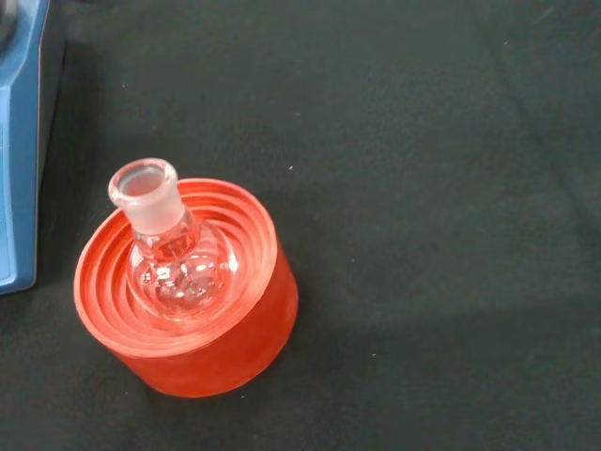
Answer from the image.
flask position in the image:
174,258
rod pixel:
Not in this picture
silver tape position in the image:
Silver tape not visible
